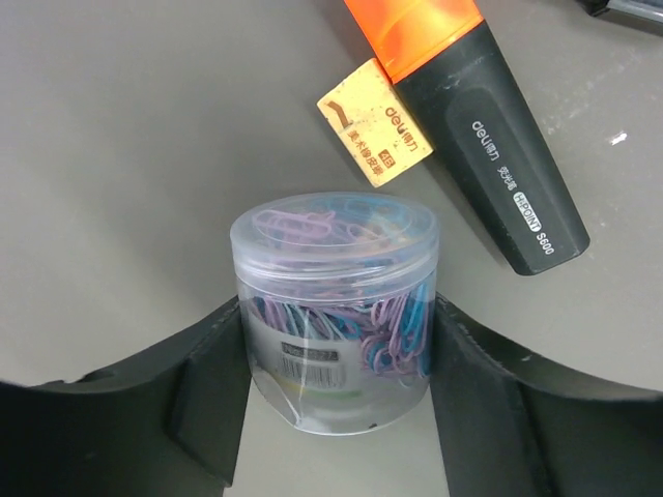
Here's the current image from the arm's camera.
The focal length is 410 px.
Q: Am I right that point x=54, y=267 is closer to the camera than point x=516, y=115, or not?
(A) No
(B) Yes
A: A
Q: Looking from the camera, how much further away is point x=36, y=267 than point x=80, y=151?
(A) 31 mm
(B) 60 mm
(C) 8 mm
(D) 16 mm
A: A
Q: Which is more close to camera, point x=321, y=51 or point x=501, y=452?
(A) point x=501, y=452
(B) point x=321, y=51
A: A
Q: Quick one: depth of point x=572, y=192?
(A) 511 mm
(B) 124 mm
(C) 252 mm
A: B
Q: I need the actual distance from point x=80, y=151 to point x=501, y=452, not the on-screen one.
(A) 369 mm
(B) 178 mm
(C) 767 mm
(D) 1593 mm
A: B
